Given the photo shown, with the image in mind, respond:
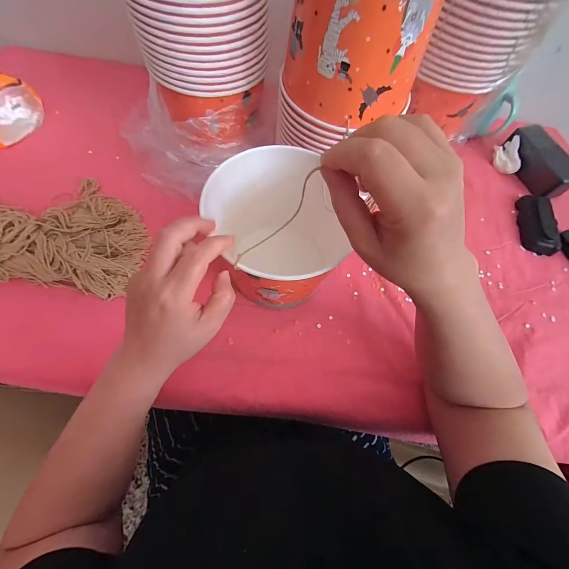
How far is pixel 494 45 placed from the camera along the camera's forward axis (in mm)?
341

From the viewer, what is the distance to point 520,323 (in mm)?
385

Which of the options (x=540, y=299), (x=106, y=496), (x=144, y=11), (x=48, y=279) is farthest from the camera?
(x=540, y=299)

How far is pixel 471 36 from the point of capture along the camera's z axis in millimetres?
334

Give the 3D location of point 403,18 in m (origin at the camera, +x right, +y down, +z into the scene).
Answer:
(0.099, -0.223, 0.234)

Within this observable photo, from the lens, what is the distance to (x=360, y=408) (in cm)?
33.6

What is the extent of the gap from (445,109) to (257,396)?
48.6 cm

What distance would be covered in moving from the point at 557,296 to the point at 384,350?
288 millimetres

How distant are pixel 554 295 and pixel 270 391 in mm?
439

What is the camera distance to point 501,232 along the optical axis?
0.452 metres

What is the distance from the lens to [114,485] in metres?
0.267

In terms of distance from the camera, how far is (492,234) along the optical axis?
448 mm

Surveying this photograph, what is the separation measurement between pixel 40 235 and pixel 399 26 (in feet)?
1.449

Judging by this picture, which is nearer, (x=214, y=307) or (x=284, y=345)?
(x=214, y=307)

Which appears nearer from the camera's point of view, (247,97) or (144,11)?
(144,11)

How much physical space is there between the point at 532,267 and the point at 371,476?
1.340ft

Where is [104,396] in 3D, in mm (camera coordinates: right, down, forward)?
(-157, 98, 244)

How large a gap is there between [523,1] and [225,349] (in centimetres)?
51.6

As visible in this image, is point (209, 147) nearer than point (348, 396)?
No

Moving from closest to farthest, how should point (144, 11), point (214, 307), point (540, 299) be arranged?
1. point (214, 307)
2. point (144, 11)
3. point (540, 299)

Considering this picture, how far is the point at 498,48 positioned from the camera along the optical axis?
34.4cm

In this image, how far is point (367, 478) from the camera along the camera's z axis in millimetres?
405

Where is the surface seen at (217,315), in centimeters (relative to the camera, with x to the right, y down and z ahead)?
(-5.7, 2.7, 23.8)
